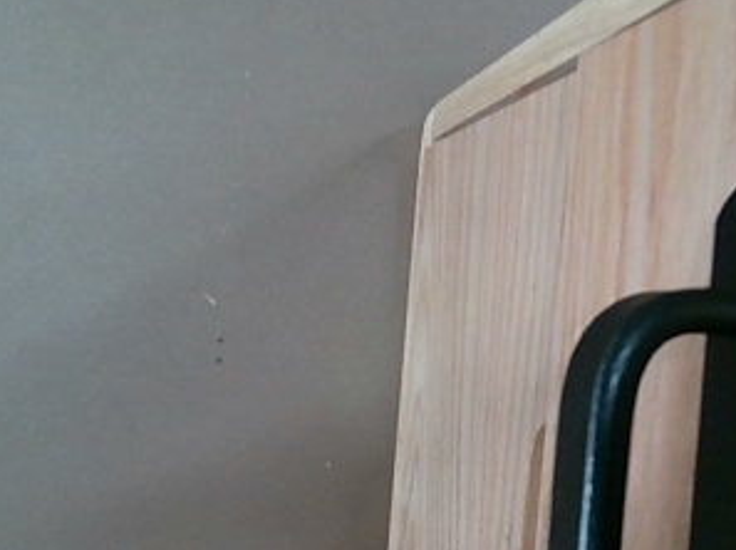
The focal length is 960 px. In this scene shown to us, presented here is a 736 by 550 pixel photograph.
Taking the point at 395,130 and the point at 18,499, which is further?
the point at 395,130

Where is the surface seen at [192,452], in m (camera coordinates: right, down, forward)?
(-0.068, 0.069, 0.371)

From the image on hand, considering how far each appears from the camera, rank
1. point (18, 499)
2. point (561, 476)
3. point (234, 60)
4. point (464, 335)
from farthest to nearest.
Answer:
point (234, 60), point (18, 499), point (464, 335), point (561, 476)

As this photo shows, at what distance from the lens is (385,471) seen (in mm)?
389

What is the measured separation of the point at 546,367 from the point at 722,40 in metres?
0.094

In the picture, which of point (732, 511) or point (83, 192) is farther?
point (83, 192)

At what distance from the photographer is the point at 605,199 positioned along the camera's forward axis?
214 millimetres

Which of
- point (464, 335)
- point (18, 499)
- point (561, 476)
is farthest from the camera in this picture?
point (18, 499)

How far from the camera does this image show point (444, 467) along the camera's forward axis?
0.322m

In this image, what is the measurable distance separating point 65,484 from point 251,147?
14.6 cm

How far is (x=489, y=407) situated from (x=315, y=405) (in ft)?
0.384

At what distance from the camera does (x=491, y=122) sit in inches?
11.82

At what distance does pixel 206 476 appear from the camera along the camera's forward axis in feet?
1.220

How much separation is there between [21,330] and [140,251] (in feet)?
0.169

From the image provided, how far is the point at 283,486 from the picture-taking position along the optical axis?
0.379 m

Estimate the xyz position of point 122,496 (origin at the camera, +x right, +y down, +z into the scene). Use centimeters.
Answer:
(-9.3, 8.5, 36.5)

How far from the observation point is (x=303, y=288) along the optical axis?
38.4cm

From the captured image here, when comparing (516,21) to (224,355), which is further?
(516,21)

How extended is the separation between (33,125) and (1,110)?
0.012m

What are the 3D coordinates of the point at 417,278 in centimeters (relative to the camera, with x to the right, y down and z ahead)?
(2.0, 0.2, 37.7)

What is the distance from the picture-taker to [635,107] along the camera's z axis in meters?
0.205

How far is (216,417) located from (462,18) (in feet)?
0.613

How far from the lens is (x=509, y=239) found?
0.276m
